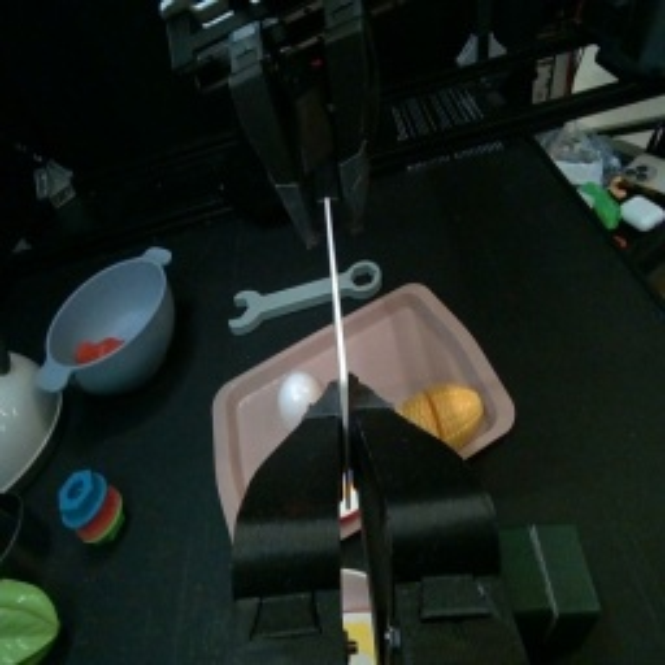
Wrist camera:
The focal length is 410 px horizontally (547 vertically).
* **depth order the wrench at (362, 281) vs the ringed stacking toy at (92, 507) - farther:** wrench
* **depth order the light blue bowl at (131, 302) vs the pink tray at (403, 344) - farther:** light blue bowl
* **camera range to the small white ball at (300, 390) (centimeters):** 33.6
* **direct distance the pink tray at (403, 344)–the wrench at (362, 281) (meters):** 0.086
